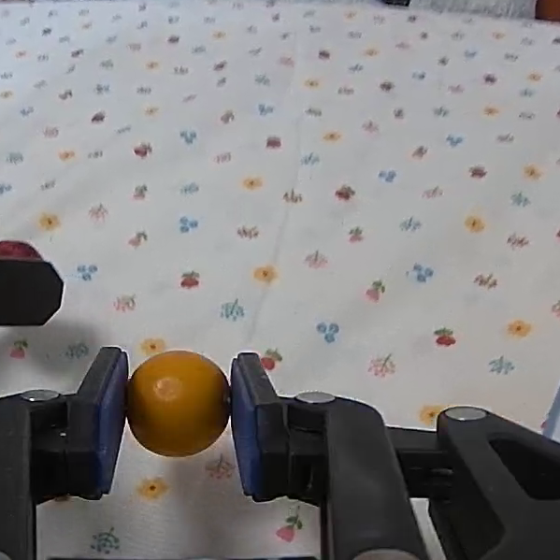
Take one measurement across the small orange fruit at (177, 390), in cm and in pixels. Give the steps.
True size ≈ 2.0 cm
Endpoints: (177, 351), (177, 456)
Size in pixels = 456 − 351 = 105 px
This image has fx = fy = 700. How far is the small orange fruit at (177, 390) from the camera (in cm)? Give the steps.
Depth = focal length × true size ÷ size in pixels = 700 × 2.0 ÷ 105 = 13.3 cm
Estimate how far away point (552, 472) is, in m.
0.073
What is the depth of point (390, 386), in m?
0.197
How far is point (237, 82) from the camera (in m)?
0.345
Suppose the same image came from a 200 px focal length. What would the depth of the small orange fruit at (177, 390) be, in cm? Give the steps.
Depth = focal length × true size ÷ size in pixels = 200 × 2.0 ÷ 105 = 3.8 cm
